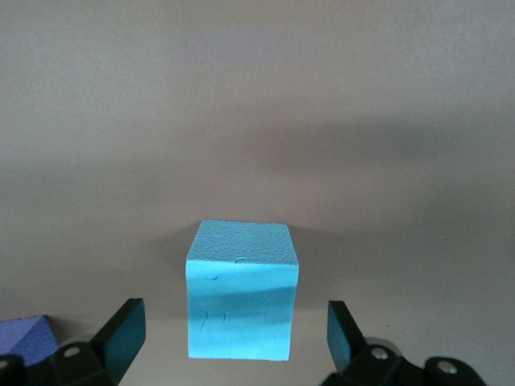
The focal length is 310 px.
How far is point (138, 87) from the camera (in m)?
0.190
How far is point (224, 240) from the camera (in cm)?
18.8
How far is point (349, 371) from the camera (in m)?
0.094
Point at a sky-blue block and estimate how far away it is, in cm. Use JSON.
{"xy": [242, 264], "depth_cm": 16.2}
